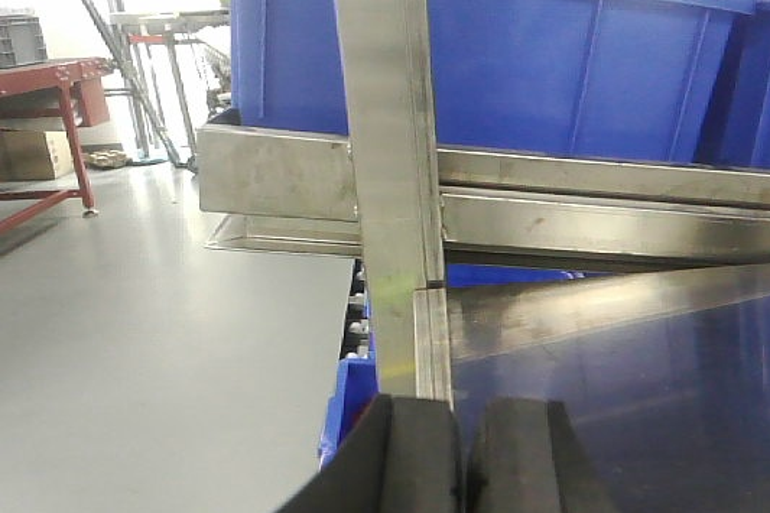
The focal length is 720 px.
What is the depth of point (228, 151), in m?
0.554
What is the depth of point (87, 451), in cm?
159.1
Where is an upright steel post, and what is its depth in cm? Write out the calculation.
Position in the image: (392, 191)
Endpoints: (355, 186), (436, 180)
Size in the image = √((436 - 355)² + (186 - 180)²) = 81 px
Real size ≈ 5.9 cm
Depth = focal length · real size / size in the image = 720 · 5.9 / 81 = 52.4 cm
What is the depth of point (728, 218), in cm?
58.1
